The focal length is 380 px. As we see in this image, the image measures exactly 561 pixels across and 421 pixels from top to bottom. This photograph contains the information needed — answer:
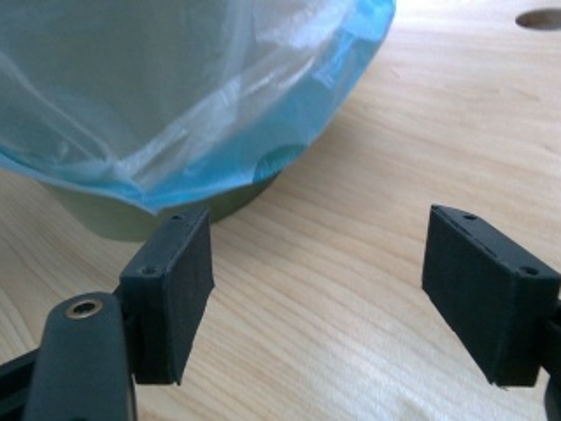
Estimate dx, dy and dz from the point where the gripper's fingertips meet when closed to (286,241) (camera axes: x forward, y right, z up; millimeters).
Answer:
(90, -7, -8)

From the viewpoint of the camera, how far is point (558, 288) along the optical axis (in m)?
0.068

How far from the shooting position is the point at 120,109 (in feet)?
0.501

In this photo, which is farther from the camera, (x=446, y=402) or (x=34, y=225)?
(x=34, y=225)

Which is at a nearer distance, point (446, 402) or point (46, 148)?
point (446, 402)

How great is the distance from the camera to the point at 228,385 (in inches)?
6.04

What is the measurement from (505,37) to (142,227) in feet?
1.062

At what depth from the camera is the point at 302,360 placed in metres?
0.155

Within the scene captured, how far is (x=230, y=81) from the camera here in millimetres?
157

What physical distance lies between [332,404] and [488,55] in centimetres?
29.3

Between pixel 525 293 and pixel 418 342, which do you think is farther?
pixel 418 342

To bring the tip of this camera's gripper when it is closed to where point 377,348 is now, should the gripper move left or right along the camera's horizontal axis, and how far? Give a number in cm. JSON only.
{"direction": "right", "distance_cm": 2.9}

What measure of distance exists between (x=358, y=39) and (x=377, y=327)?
0.438ft

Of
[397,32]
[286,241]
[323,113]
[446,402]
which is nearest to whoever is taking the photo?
[446,402]

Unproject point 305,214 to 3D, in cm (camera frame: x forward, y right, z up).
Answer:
(21.4, 1.4, -0.2)

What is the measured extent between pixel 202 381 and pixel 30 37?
14.4 cm

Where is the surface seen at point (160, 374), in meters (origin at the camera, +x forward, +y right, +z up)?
(0.074, -0.023, -0.032)

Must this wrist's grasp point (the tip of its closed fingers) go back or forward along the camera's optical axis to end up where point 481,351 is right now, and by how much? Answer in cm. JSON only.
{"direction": "back", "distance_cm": 3.4}

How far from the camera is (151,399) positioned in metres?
0.155

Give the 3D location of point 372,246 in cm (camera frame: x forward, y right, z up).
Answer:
(18.9, 4.6, -1.8)

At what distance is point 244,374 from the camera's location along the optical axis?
0.155 meters

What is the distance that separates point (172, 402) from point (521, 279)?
138 millimetres

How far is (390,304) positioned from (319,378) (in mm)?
44

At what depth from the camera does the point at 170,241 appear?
0.085m

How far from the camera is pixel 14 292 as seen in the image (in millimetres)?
215

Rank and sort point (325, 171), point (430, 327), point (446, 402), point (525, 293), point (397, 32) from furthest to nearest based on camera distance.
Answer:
point (397, 32) → point (325, 171) → point (430, 327) → point (446, 402) → point (525, 293)

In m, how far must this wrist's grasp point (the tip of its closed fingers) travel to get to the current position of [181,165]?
0.076
